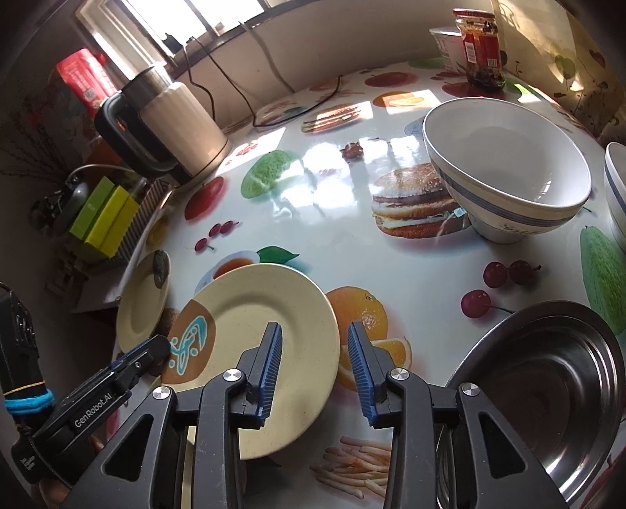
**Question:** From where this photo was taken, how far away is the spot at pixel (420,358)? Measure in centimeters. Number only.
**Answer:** 12.4

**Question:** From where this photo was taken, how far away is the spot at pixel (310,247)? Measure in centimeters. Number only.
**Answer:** 19.9

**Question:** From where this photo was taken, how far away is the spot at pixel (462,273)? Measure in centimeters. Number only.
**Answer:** 13.6

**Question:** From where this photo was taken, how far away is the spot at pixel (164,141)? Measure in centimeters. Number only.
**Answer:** 29.6

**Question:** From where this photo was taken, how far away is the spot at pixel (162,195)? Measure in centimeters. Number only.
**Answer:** 46.5

